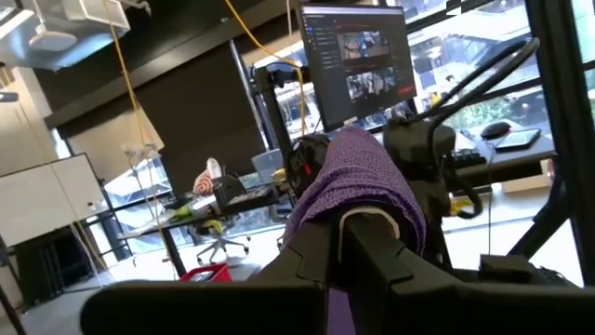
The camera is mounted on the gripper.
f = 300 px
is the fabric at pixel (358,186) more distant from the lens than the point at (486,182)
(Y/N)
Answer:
N
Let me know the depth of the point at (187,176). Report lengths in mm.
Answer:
3593mm
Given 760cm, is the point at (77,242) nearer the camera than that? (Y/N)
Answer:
Y
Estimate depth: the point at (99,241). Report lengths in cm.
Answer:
397.8cm
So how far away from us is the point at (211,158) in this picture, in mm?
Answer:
3483mm
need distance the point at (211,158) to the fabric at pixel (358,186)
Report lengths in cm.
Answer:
354.4cm
